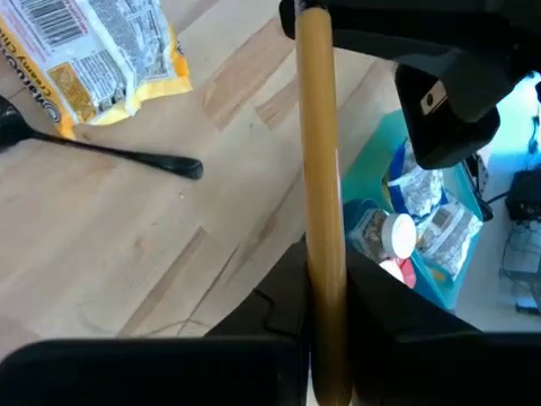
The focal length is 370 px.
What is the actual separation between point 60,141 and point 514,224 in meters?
3.960

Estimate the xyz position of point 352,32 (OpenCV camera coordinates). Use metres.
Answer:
(0.024, -0.050, 0.106)

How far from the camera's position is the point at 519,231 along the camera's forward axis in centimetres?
327.1

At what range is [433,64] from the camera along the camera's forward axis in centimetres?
12.0

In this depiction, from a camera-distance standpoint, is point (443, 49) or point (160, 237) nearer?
point (443, 49)

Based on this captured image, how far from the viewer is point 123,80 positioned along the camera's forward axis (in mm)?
264

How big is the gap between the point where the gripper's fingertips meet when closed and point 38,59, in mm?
230

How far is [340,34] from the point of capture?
107mm

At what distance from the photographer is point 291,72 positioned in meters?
0.417

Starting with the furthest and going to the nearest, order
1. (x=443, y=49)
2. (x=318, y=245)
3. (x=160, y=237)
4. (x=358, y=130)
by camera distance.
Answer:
(x=358, y=130) → (x=160, y=237) → (x=443, y=49) → (x=318, y=245)

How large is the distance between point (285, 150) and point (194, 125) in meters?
0.112

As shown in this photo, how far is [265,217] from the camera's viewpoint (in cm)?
38.8

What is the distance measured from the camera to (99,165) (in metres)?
0.287

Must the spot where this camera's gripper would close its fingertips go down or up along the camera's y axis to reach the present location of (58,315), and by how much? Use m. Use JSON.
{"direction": "down", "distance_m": 0.061}

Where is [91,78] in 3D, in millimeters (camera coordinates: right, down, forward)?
(-118, -83, 249)

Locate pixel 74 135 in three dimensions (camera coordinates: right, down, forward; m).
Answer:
(-0.143, -0.049, 0.277)

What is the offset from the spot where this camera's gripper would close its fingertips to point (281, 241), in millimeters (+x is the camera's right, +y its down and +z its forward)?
(-5, 24, 293)

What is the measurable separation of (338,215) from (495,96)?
3.22 inches

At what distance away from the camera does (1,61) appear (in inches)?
9.83

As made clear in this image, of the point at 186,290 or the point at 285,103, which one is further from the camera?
the point at 285,103

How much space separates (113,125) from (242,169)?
0.413 ft

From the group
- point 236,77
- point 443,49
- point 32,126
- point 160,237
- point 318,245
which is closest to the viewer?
point 318,245

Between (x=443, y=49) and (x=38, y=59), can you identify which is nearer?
(x=443, y=49)

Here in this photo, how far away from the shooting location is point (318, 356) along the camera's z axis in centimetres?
8.0

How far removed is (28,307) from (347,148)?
1.230ft

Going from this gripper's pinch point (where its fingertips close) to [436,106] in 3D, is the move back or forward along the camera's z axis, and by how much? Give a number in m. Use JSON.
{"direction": "forward", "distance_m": 0.069}

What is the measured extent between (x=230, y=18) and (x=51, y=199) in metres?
0.235
